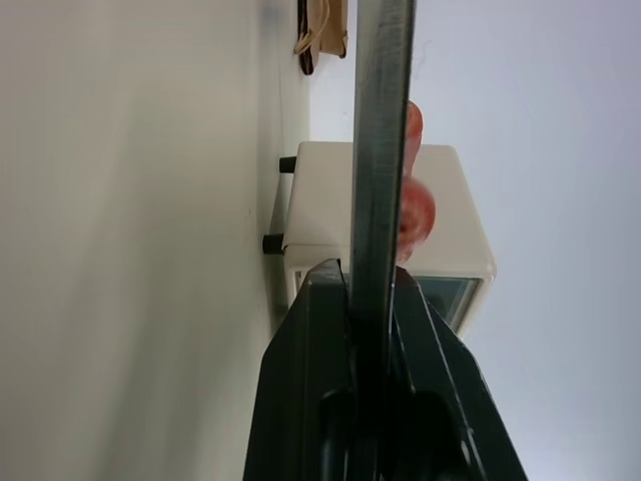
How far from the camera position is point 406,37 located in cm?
5.5

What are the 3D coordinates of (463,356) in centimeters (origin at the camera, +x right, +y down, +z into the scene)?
(2.2, 1.8, 6.2)

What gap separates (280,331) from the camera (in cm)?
6.8

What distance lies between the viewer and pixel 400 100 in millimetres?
57

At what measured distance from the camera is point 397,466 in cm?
6.1

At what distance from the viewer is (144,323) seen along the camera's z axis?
8.5 centimetres

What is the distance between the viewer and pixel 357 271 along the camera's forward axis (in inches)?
2.42

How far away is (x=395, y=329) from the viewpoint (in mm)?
65

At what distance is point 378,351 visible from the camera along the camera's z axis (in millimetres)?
63

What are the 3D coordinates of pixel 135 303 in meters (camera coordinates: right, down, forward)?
(-0.039, 0.013, 0.082)

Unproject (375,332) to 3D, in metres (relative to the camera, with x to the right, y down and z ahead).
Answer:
(0.009, 0.014, 0.063)

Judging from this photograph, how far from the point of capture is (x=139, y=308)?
0.273ft
